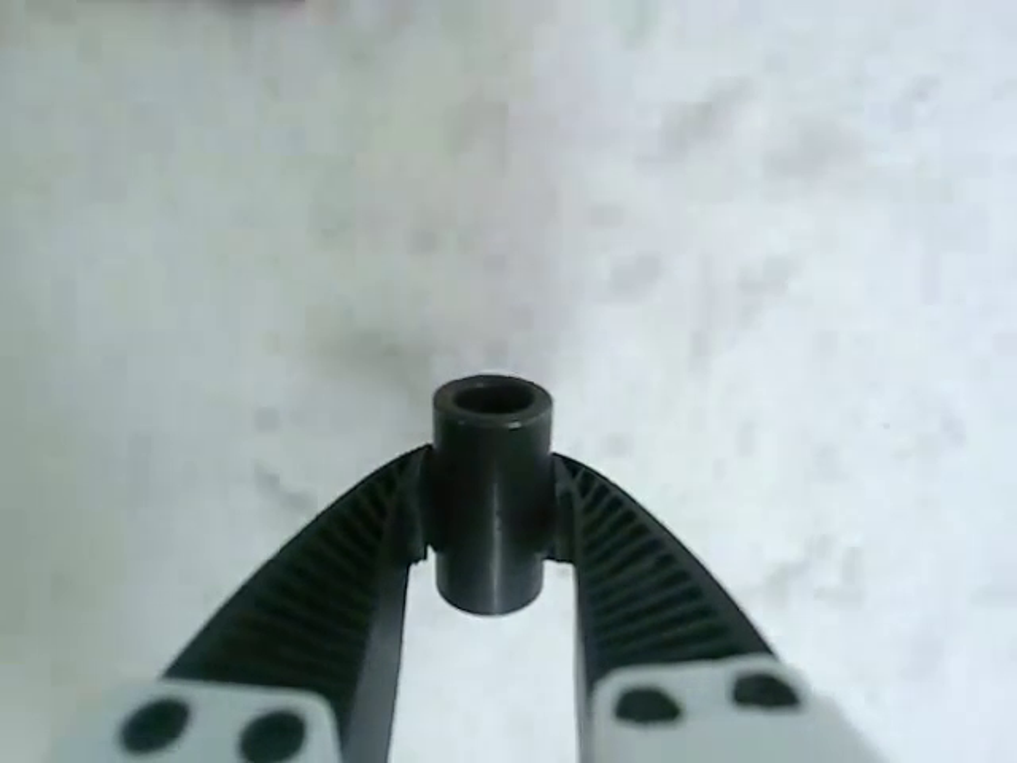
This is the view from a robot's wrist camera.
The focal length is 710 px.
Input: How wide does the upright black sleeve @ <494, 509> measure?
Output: Around 2.4 cm.
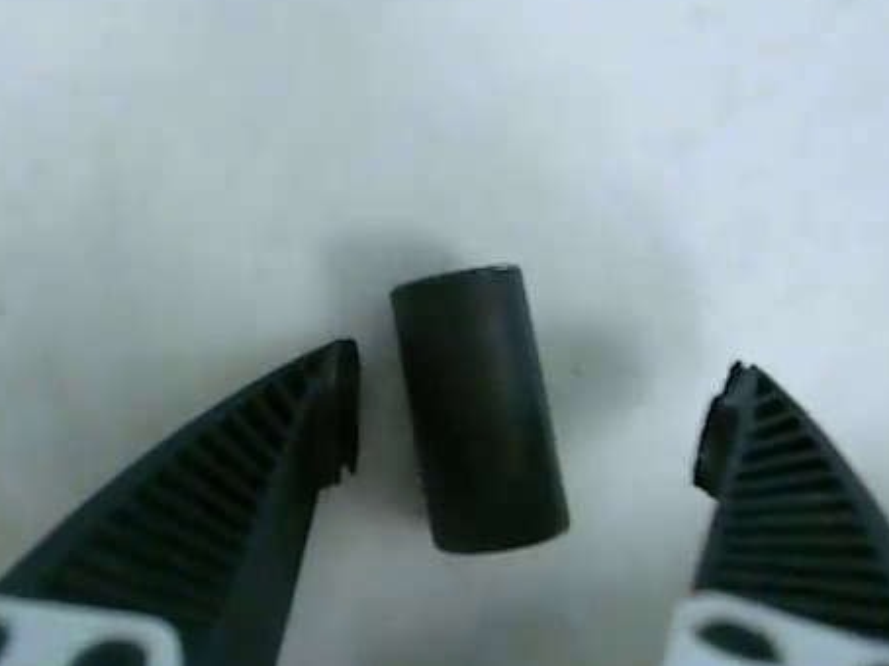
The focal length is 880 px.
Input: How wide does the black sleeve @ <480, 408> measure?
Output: Around 2.2 cm.
